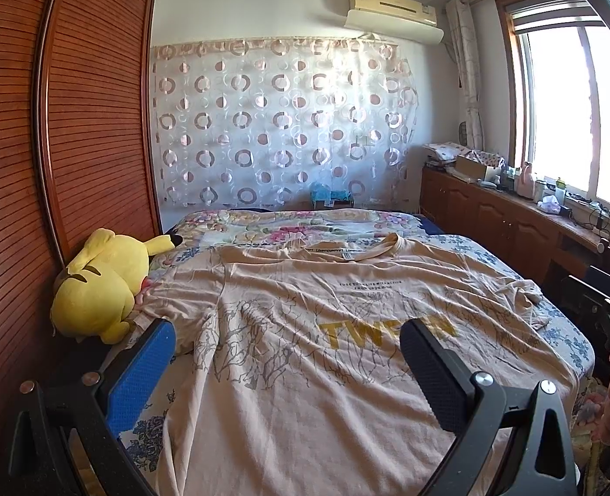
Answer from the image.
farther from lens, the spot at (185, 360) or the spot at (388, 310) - The spot at (388, 310)
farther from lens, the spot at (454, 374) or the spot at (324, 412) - The spot at (324, 412)
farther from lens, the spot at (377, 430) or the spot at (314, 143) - The spot at (314, 143)
